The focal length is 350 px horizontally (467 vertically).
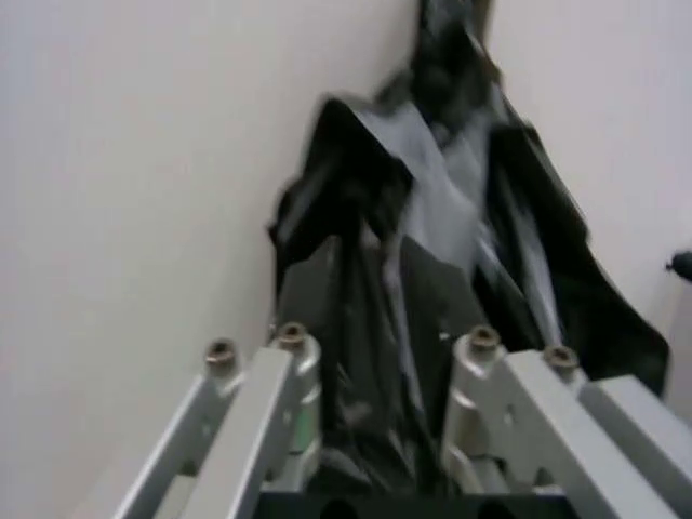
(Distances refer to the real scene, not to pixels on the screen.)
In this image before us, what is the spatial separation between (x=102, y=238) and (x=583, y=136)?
48.2 centimetres

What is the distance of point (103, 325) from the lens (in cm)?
25.4

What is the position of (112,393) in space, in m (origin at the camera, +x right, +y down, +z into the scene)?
(-0.179, 0.076, 0.267)

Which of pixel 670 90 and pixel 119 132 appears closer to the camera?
pixel 119 132

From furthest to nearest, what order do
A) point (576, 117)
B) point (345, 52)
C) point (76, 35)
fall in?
point (576, 117), point (345, 52), point (76, 35)

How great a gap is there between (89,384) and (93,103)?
0.500ft

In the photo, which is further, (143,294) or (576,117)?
(576,117)

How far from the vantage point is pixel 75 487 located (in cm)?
27.2

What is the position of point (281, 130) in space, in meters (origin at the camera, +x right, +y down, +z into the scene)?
(-0.050, -0.076, 0.271)

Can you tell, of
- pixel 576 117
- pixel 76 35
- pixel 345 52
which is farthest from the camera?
pixel 576 117

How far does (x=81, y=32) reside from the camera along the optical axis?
211 mm

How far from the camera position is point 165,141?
0.242m

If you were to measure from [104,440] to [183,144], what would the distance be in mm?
185

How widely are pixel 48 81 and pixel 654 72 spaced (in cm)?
60.3

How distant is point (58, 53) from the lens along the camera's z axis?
0.209m

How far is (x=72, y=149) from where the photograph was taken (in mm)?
223

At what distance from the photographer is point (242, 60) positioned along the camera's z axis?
24.9 cm

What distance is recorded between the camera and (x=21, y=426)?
0.248m

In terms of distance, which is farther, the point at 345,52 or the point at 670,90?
the point at 670,90

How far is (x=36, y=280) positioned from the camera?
0.231 m

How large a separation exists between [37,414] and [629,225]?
2.175ft

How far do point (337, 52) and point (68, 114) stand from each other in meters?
0.185

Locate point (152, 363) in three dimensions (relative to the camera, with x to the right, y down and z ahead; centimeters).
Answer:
(-15.2, 6.1, 27.4)
